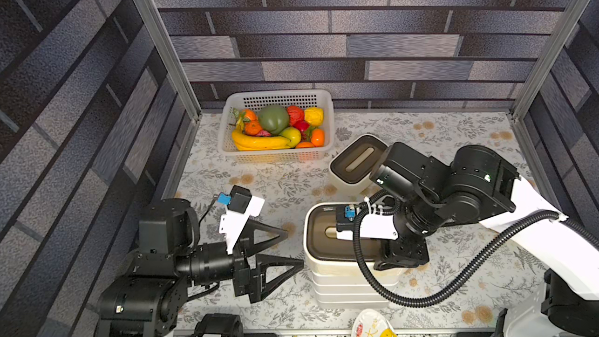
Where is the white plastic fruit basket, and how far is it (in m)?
(322, 98), 1.154 m
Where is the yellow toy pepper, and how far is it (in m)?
(313, 115), 1.137 m
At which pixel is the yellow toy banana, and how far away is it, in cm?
(243, 141), 101.4 cm
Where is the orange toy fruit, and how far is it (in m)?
(318, 136), 1.089 m
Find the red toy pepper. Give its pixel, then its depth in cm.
(296, 114), 113.4 cm
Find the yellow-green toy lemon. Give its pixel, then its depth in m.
(293, 134), 1.044 m
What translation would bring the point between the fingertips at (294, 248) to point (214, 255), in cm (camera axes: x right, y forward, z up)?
-10.6, -6.7, 1.1
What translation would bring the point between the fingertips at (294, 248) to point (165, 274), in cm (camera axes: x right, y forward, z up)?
-15.3, -11.5, 0.1
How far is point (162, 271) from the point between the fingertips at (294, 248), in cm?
19.5
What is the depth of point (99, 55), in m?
0.777
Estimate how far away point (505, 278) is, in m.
0.859
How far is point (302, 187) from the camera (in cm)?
103.4
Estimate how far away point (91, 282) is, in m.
0.760
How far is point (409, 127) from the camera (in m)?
1.187
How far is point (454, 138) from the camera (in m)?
1.161
